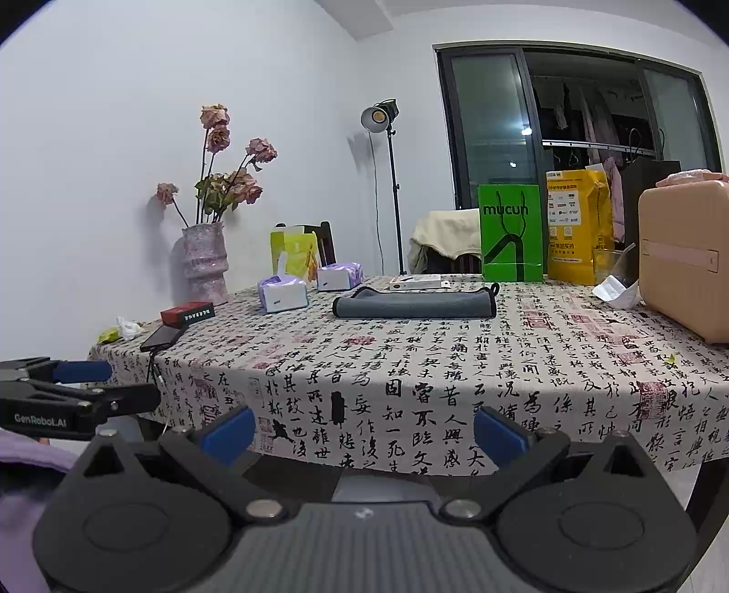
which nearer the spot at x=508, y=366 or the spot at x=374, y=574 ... spot at x=374, y=574
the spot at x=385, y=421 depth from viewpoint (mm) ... 362
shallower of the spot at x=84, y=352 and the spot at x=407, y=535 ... spot at x=407, y=535
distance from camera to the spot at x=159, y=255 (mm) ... 818
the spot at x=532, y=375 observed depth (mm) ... 321
